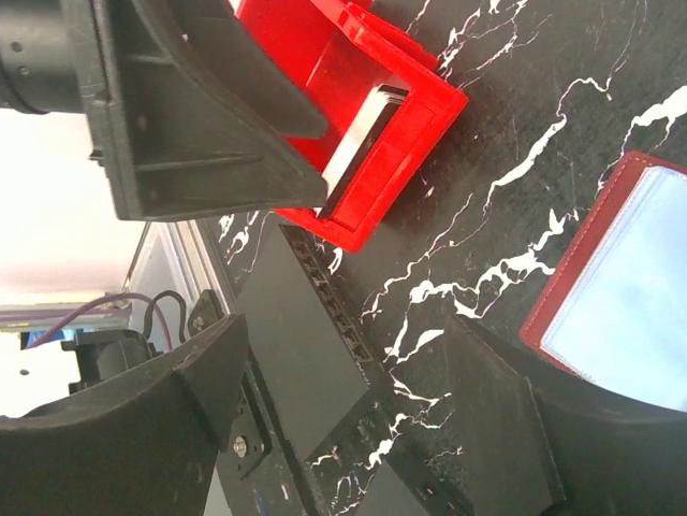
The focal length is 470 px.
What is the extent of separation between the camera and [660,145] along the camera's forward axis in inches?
7.85

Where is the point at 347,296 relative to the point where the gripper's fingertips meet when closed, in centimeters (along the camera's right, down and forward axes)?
(0.2, 0.8, 20.4)

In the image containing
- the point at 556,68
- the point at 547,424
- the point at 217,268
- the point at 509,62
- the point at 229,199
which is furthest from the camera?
the point at 217,268

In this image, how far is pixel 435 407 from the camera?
286mm

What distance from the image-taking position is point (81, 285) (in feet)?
2.417

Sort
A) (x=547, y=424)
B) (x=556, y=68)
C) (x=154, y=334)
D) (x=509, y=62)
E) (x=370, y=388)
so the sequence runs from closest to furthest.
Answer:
(x=547, y=424) < (x=556, y=68) < (x=509, y=62) < (x=370, y=388) < (x=154, y=334)

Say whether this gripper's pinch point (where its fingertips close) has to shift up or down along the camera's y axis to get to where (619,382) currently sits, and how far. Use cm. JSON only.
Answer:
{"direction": "down", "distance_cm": 3.4}

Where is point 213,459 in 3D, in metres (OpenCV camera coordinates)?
(-0.031, 0.049, 0.112)

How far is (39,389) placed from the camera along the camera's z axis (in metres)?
0.355

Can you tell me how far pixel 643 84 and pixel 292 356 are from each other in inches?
10.98

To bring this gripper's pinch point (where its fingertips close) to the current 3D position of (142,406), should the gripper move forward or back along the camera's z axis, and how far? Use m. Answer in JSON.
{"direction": "back", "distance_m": 0.072}

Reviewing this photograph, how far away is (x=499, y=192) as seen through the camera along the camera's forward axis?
25.8cm

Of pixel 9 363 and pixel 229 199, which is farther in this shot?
pixel 9 363

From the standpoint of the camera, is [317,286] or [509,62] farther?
[317,286]

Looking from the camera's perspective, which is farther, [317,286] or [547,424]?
[317,286]

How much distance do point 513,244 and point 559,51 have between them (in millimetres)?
101

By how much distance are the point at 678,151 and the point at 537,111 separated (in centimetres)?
7.1

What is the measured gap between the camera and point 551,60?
0.238 metres

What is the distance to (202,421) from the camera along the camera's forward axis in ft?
0.339

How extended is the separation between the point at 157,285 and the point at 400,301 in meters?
0.468

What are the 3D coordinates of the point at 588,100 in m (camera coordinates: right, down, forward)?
(0.119, -0.076, 0.223)

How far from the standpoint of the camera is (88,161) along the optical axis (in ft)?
1.939

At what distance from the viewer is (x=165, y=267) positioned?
641 millimetres

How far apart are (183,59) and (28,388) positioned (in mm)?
312

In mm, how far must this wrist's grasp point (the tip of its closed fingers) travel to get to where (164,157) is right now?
99

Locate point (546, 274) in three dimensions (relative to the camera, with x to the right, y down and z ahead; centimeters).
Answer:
(10.4, 0.9, 23.6)

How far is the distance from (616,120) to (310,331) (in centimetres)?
23.2
